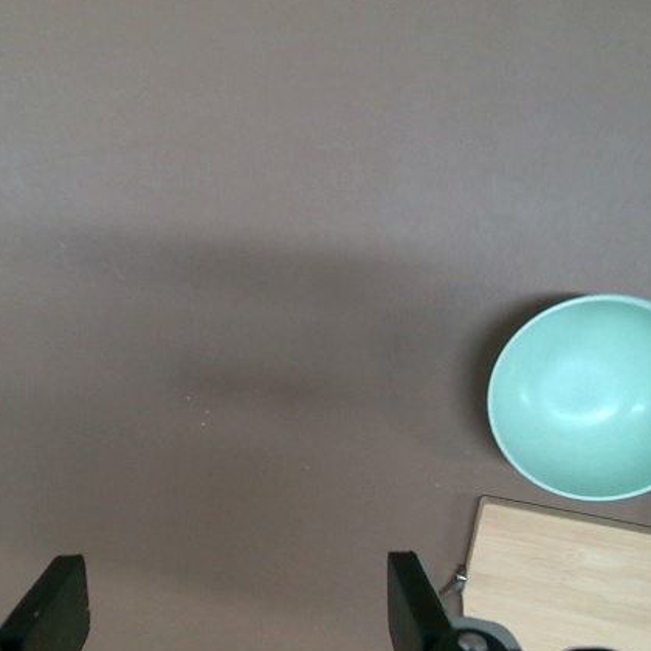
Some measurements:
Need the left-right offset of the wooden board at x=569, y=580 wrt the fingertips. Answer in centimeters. 22.9 cm to the right
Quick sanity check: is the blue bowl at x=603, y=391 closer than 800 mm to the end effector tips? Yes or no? yes
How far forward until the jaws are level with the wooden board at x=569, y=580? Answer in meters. about 0.259 m
